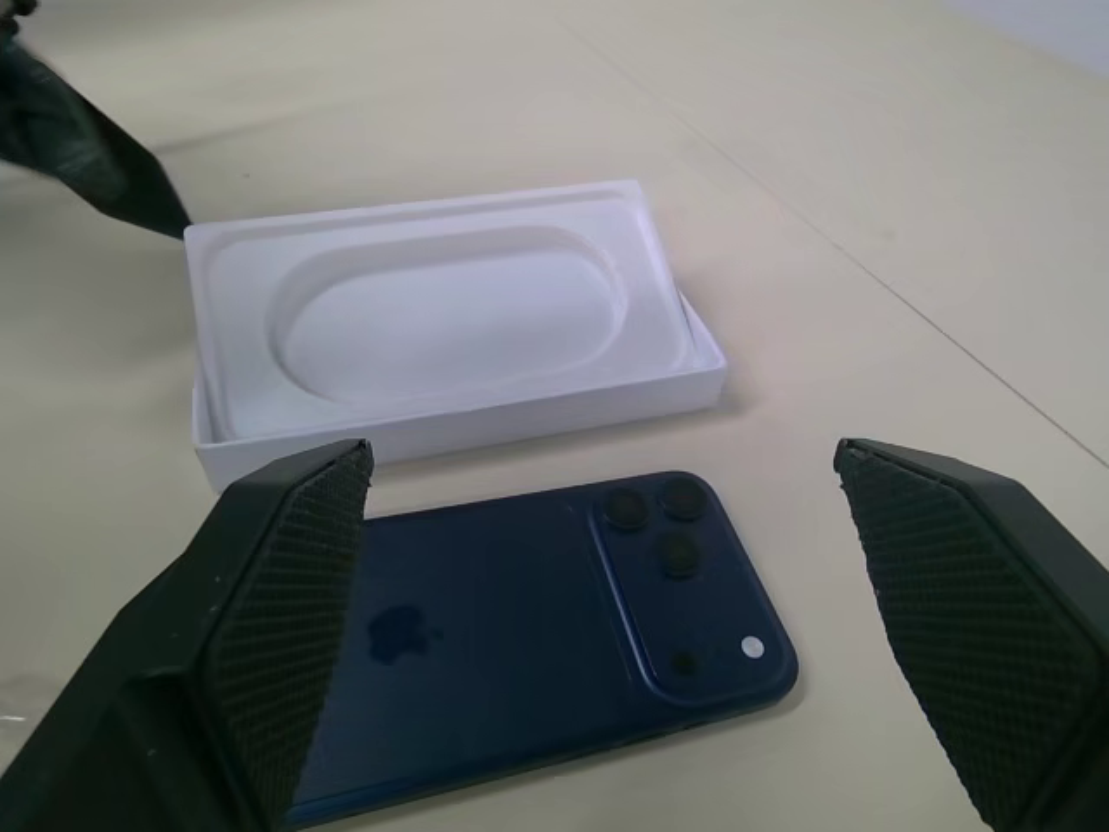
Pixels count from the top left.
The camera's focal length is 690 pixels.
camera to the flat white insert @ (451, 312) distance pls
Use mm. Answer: The depth is 258 millimetres.
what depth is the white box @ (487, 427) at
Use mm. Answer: Approximately 222 millimetres.
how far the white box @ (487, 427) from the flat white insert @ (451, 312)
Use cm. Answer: About 5.8 centimetres apart.
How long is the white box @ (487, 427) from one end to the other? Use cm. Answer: I'd put the white box @ (487, 427) at 16.9 centimetres.
